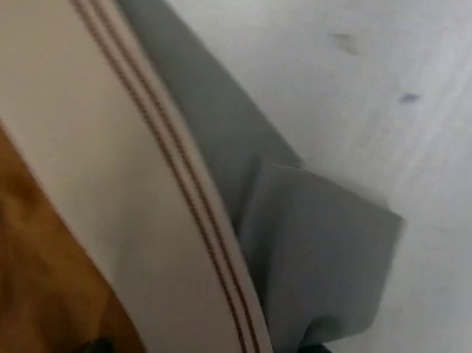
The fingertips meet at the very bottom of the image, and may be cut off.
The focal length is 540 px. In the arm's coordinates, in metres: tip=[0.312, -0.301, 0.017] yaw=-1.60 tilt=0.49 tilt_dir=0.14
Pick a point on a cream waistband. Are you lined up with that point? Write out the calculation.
Cream waistband: at (185, 334)
Where the gripper would land: (205, 344)
Gap right in the image ≈ -0.003 m
Gap up in the image ≈ 0.011 m
Image right, in the arm's axes = (cos(yaw), sin(yaw)) = (cos(-1.60), sin(-1.60)) = (-0.029, -1.000)
Image up, in the arm's axes = (-sin(yaw), cos(yaw)) = (1.000, -0.029)
Move = gap right × image right + gap up × image up = -0.003 × (-0.029, -1.000) + 0.011 × (1.000, -0.029) = (0.011, 0.003) m
Goal = tip + move = (0.312, -0.301) + (0.011, 0.003) = (0.323, -0.298) m
Length of the move = √(0.011² + 0.003²) = 0.011 m
Lined up (within 0.02 m)? 0.011 < 0.02, so yes
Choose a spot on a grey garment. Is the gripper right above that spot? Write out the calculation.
Grey garment: at (315, 251)
Where the gripper would land: (205, 344)
Gap right in the image ≈ 0.028 m
Gap up in the image ≈ 0.029 m
Image right, in the arm's axes = (cos(yaw), sin(yaw)) = (cos(-1.60), sin(-1.60)) = (-0.029, -1.000)
Image up, in the arm's axes = (-sin(yaw), cos(yaw)) = (1.000, -0.029)
Move = gap right × image right + gap up × image up = 0.028 × (-0.029, -1.000) + 0.029 × (1.000, -0.029) = (0.028, -0.029) m
Goal = tip + move = (0.312, -0.301) + (0.028, -0.029) = (0.340, -0.330) m
Length of the move = √(0.028² + (-0.029)²) = 0.040 m
Lined up (within 0.02 m)? 0.040 ≥ 0.02, so no
